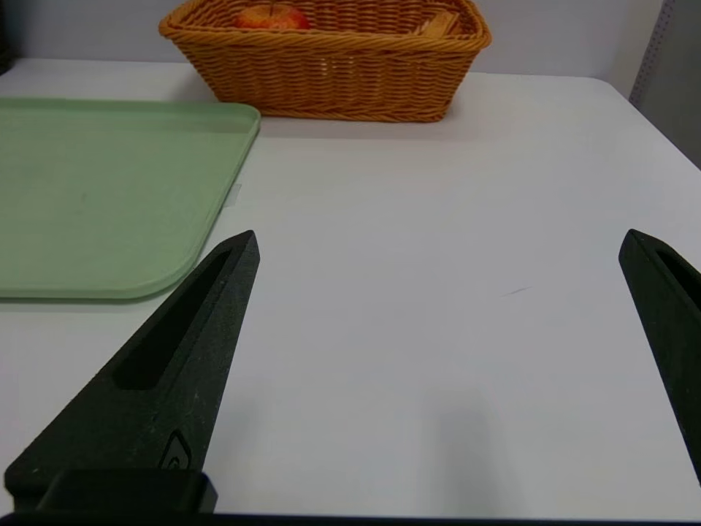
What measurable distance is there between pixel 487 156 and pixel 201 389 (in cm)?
37.5

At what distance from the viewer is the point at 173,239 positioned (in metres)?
0.323

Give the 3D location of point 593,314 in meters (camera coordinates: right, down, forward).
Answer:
(0.141, 0.030, 0.262)

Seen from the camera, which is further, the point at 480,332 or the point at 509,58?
the point at 509,58

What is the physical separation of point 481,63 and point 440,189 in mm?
309

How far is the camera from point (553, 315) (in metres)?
0.263

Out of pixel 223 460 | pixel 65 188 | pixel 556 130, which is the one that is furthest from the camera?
pixel 556 130

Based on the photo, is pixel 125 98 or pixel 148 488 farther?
pixel 125 98

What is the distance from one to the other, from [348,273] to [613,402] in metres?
0.162

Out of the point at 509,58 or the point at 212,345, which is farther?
the point at 509,58

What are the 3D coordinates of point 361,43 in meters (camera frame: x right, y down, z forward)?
(0.010, -0.183, 0.395)

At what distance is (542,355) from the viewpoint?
241 millimetres

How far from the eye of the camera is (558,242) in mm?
314

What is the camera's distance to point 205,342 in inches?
3.51

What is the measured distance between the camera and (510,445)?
20.3 cm

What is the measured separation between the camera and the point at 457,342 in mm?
250

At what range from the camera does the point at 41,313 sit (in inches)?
10.83

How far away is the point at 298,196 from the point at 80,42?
434 mm

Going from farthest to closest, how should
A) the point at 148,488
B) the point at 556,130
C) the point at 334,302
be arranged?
the point at 556,130 → the point at 334,302 → the point at 148,488

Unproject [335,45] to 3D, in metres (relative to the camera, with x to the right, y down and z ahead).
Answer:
(-0.011, -0.181, 0.398)

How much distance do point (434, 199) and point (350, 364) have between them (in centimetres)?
16.8

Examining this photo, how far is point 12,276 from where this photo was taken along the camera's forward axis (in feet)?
0.978
